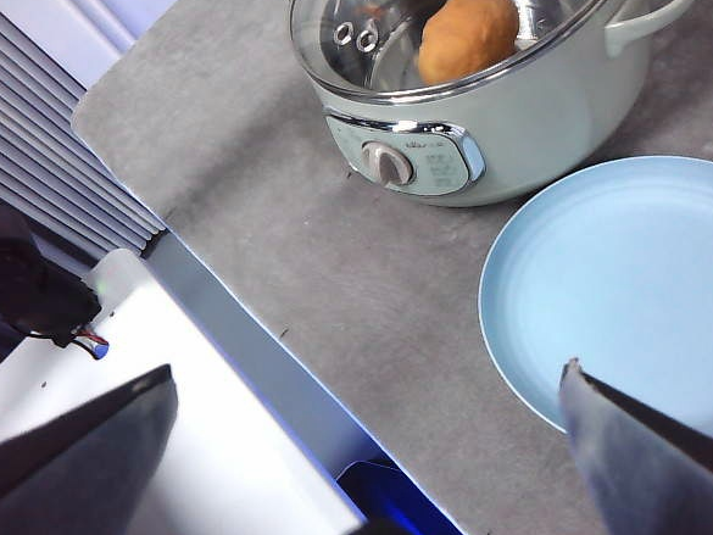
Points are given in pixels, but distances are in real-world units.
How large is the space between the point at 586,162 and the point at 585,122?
0.206 ft

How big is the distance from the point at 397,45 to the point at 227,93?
0.821 feet

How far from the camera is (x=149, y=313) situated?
0.533 meters

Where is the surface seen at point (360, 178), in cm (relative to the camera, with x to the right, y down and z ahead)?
(0.3, -8.2, 50.5)

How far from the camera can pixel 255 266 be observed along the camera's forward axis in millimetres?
507

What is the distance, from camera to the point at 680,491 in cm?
8.9

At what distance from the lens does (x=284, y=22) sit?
67.3 cm

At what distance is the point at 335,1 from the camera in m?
0.446

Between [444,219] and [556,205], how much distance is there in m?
0.090

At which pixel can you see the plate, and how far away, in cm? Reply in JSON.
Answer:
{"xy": [635, 293], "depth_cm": 35.2}

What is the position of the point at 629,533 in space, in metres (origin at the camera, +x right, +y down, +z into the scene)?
(0.052, 0.051, 0.103)

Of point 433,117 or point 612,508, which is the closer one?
point 612,508

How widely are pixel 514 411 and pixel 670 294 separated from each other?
0.122 m

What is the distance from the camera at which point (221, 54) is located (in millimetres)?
696

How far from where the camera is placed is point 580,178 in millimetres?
385

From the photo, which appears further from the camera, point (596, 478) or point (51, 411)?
point (51, 411)

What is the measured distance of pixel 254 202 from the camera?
1.791ft

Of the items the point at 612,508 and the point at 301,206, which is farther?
the point at 301,206
